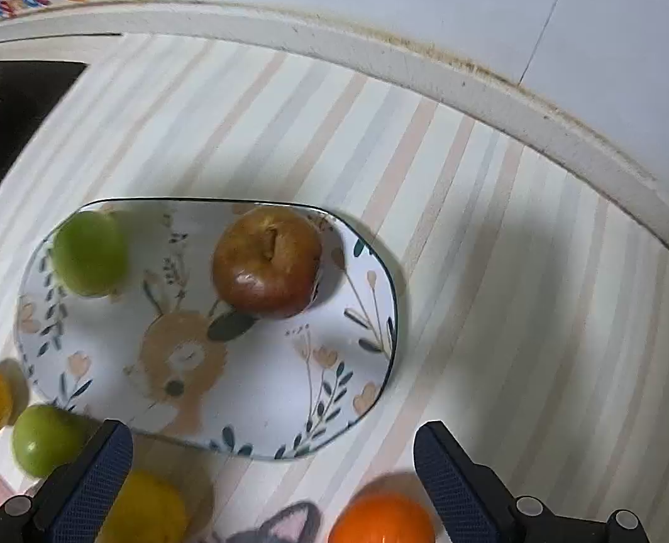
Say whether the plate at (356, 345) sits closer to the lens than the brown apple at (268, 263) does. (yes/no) no
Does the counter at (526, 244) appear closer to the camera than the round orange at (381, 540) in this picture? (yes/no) no
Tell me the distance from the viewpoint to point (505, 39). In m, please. The camera is 0.23 m from point (505, 39).
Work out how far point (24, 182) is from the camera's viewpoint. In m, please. Roughly 0.30 m.
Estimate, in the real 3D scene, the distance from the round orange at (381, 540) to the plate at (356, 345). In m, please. Around 0.12 m.
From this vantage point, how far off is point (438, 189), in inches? Depth: 11 in.
